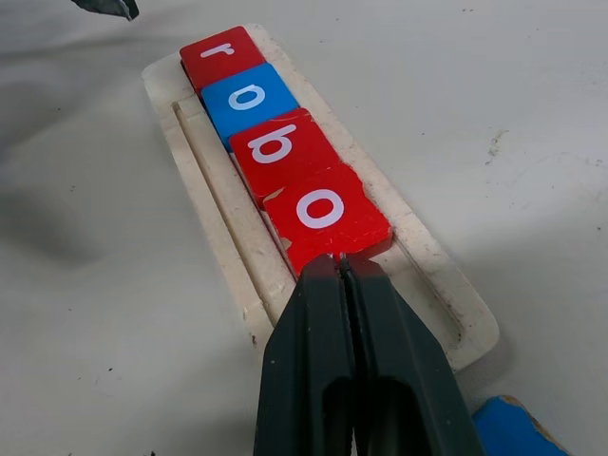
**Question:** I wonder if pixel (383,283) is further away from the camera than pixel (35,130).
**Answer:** nope

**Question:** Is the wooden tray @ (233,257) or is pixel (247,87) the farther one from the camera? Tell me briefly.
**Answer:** Farther: pixel (247,87)

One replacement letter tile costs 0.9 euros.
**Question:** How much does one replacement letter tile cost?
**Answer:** 0.9 euros

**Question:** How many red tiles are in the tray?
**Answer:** Three red tiles

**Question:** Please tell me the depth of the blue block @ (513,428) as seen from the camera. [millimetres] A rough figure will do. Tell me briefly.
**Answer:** The depth is 82 millimeters.

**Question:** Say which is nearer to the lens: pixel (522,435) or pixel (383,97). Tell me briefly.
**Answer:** Looks like pixel (522,435).

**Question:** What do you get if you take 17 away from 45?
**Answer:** Taking 17 away from 45 leaves 28.

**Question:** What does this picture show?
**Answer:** A dark gripper is over a pale tray holding a row of coloured letter tiles on a light surface.

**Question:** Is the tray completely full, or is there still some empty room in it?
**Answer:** There is still some empty room in it, at the end near the gripper.

